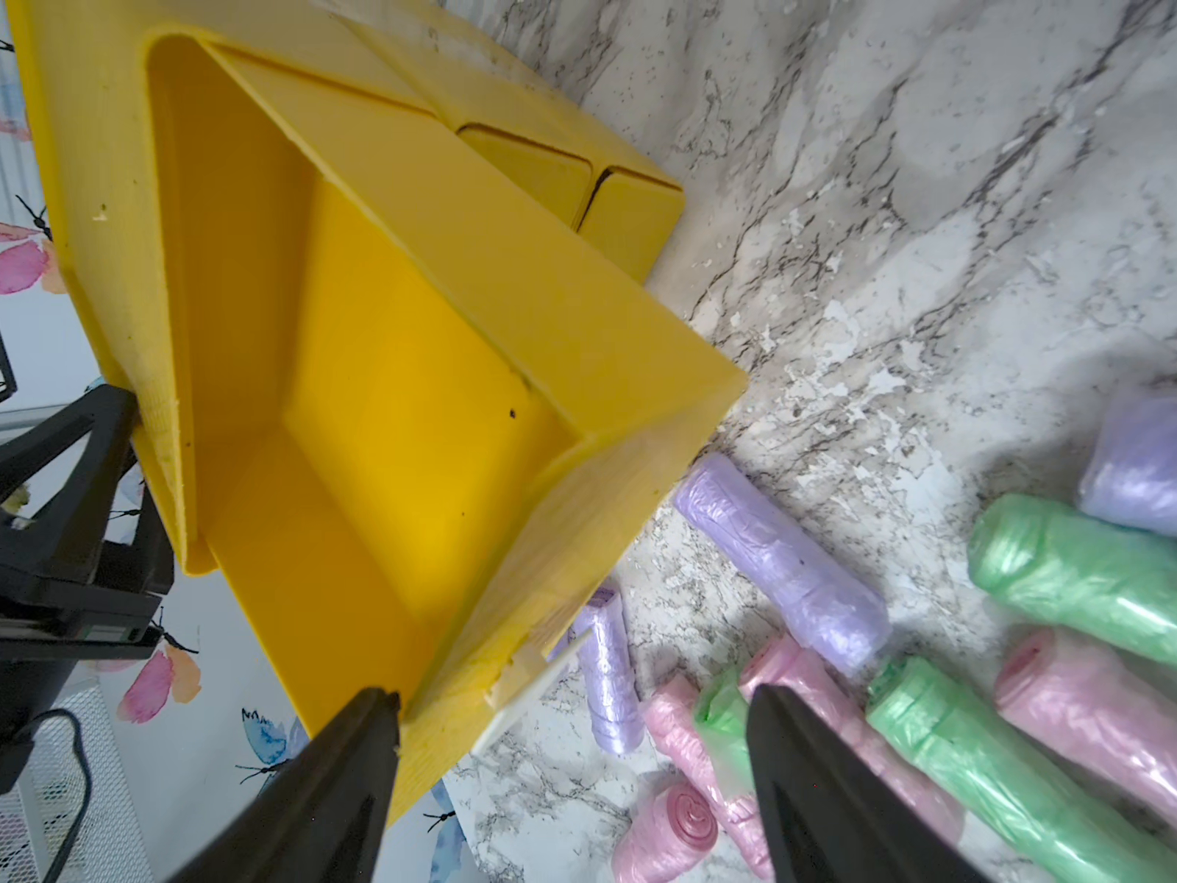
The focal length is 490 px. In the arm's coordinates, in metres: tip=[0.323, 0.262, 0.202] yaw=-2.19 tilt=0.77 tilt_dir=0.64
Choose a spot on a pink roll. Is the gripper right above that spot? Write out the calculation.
Pink roll: pixel (1069, 694)
Where the gripper would land: (846, 473)
Gap right in the picture ≈ 0.085 m
Gap up in the picture ≈ -0.050 m
Picture right, in the arm's axes = (cos(yaw), sin(yaw)) = (cos(-2.19), sin(-2.19)) = (-0.580, -0.814)
Picture up, in the arm's axes = (-sin(yaw), cos(yaw)) = (0.814, -0.580)
Move = gap right × picture right + gap up × picture up = 0.085 × (-0.580, -0.814) + (-0.050) × (0.814, -0.580) = (-0.090, -0.040) m
Goal = tip + move = (0.323, 0.262) + (-0.090, -0.040) = (0.233, 0.222) m
Distance to move = √((-0.090)² + (-0.040)²) = 0.098 m
Lined up (within 0.02 m)? 0.098 ≥ 0.02, so no
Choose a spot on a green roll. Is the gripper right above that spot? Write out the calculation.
Green roll: pixel (932, 719)
Where the gripper would land: (846, 473)
Gap right in the picture ≈ 0.050 m
Gap up in the picture ≈ -0.082 m
Picture right, in the arm's axes = (cos(yaw), sin(yaw)) = (cos(-2.19), sin(-2.19)) = (-0.580, -0.814)
Picture up, in the arm's axes = (-sin(yaw), cos(yaw)) = (0.814, -0.580)
Move = gap right × picture right + gap up × picture up = 0.050 × (-0.580, -0.814) + (-0.082) × (0.814, -0.580) = (-0.096, 0.007) m
Goal = tip + move = (0.323, 0.262) + (-0.096, 0.007) = (0.227, 0.269) m
Distance to move = √((-0.096)² + 0.007²) = 0.096 m
Lined up (within 0.02 m)? 0.096 ≥ 0.02, so no
